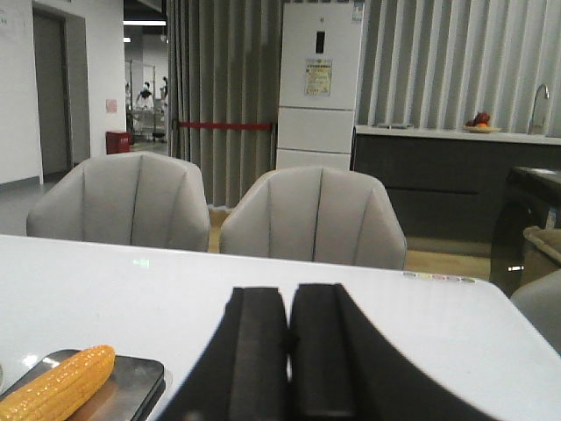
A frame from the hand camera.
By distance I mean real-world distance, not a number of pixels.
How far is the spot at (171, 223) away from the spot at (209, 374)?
approx. 1.151m
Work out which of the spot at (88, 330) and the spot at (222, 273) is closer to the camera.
the spot at (88, 330)
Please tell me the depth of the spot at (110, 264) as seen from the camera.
approx. 0.847m
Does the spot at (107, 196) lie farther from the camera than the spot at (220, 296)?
yes
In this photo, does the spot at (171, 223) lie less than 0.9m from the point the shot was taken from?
no
